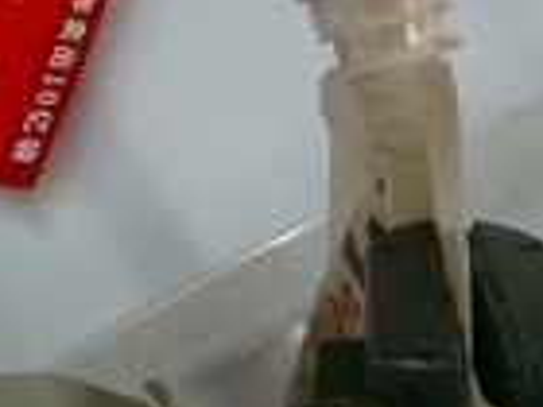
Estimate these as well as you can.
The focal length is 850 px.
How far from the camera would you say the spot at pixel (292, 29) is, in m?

Looks like 0.270 m.

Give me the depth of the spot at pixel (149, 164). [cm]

Roughly 25.3 cm.

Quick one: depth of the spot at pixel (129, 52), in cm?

Estimated at 26.4 cm.

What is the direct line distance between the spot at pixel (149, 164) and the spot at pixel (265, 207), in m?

~0.036 m

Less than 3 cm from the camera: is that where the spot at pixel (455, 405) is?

no

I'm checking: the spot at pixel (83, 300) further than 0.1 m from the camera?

yes

